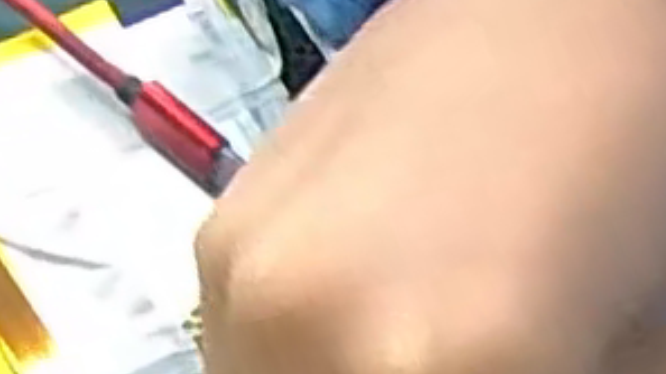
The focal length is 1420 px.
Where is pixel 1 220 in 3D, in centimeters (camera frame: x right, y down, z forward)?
(-5.6, 0.6, 23.9)

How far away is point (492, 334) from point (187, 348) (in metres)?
0.092

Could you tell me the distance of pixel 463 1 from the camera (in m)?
0.180

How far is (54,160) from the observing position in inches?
9.72

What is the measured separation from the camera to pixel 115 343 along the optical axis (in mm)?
228

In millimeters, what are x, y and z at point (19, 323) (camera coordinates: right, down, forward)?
(-51, 22, 229)

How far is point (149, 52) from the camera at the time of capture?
0.259 metres

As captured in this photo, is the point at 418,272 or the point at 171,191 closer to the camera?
the point at 418,272

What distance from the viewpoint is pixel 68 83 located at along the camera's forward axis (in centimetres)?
25.5

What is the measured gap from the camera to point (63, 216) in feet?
0.794

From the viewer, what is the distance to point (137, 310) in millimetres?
232

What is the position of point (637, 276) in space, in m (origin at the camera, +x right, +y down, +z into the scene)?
(0.034, 0.010, 0.159)

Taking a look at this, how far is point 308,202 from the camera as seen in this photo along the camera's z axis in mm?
164

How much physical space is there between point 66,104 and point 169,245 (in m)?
0.036

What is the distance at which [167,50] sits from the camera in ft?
0.850

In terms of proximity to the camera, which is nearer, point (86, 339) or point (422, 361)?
point (422, 361)

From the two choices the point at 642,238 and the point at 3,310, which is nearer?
the point at 642,238

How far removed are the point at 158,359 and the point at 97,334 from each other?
0.011 metres

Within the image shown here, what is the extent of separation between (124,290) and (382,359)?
9.7 cm

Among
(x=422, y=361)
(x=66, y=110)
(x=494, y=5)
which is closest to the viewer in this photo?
(x=422, y=361)

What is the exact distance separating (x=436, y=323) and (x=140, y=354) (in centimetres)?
9.2

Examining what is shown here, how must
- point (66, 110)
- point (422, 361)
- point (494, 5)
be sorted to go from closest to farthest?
point (422, 361) → point (494, 5) → point (66, 110)

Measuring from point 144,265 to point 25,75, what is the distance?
4.5cm
